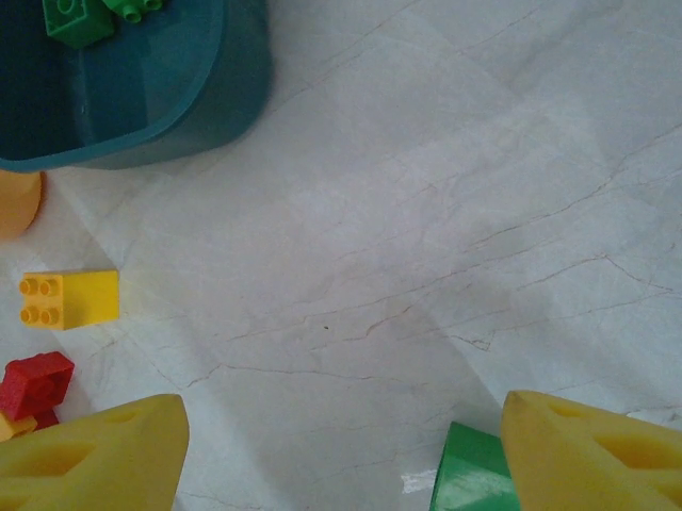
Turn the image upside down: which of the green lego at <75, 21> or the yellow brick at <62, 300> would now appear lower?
The green lego
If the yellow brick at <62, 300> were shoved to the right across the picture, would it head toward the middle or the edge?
The middle
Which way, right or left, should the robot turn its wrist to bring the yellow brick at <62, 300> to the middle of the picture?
Left
